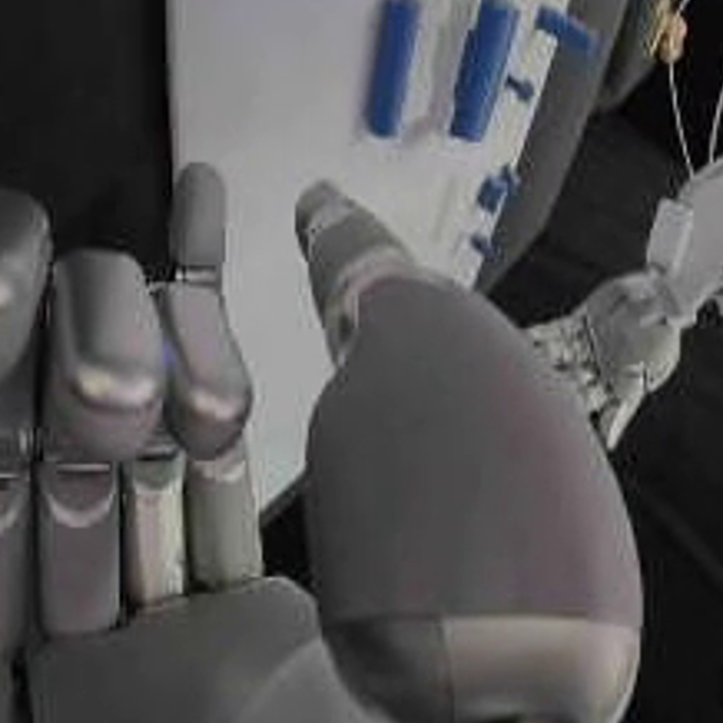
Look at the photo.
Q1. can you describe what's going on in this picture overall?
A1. a grey robotic hand is in the foreground, with its fingers on the left and a big thumb section in the middle. behind it is a white surface with several blue pieces on it, and part of another robotic hand or arm shows on the right. the rest of the background is mostly dark.

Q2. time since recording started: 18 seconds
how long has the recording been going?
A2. 18 seconds

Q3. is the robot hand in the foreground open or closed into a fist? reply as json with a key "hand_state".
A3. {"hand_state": "open"}

Q4. Is the camera closer to pixel x=220, y=54 than to pixel x=91, y=4?
A4. no

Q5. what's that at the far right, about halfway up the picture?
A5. part of another robotic hand or arm

